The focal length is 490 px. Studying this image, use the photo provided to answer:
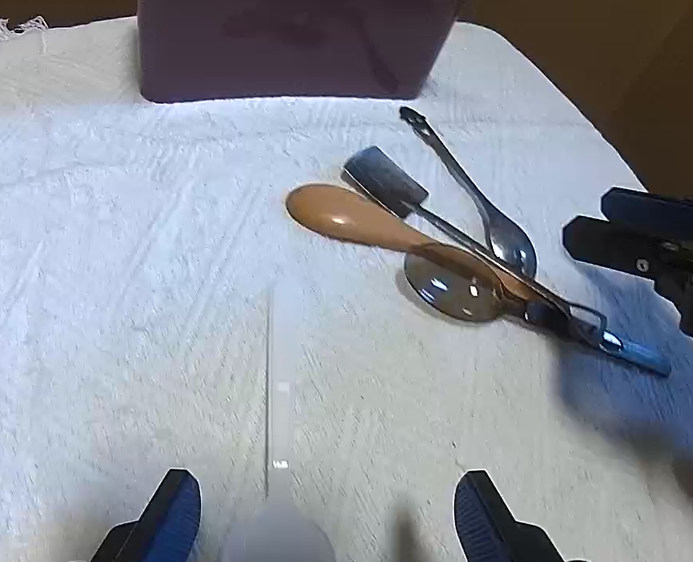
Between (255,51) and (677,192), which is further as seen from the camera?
(677,192)

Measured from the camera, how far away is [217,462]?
5.82 inches

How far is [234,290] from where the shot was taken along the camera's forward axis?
0.189 meters

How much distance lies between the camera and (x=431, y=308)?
21.0 cm

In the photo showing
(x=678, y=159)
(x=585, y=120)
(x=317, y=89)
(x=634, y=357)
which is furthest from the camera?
(x=678, y=159)

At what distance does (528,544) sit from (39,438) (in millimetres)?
150

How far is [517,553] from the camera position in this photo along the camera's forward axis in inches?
2.99

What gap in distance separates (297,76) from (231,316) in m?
0.159

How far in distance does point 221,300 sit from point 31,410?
8.3cm

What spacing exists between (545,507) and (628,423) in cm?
7.4

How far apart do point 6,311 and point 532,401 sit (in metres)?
0.220

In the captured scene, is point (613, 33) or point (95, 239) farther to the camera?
point (613, 33)

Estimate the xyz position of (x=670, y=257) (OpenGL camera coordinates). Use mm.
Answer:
(119, 13, -152)

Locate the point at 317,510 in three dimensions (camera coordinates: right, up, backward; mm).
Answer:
(-9, -75, -147)

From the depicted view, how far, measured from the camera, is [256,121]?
10.01 inches

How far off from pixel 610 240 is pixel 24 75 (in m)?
0.335

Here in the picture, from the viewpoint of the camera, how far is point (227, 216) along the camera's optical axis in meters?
0.210

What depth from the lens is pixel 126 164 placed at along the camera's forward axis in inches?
8.43

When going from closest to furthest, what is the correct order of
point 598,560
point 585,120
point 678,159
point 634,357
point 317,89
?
1. point 598,560
2. point 634,357
3. point 317,89
4. point 585,120
5. point 678,159

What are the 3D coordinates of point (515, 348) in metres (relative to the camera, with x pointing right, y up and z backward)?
(0.077, -0.029, -0.210)

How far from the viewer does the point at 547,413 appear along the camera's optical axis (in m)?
0.194

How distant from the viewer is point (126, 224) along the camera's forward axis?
0.194 meters
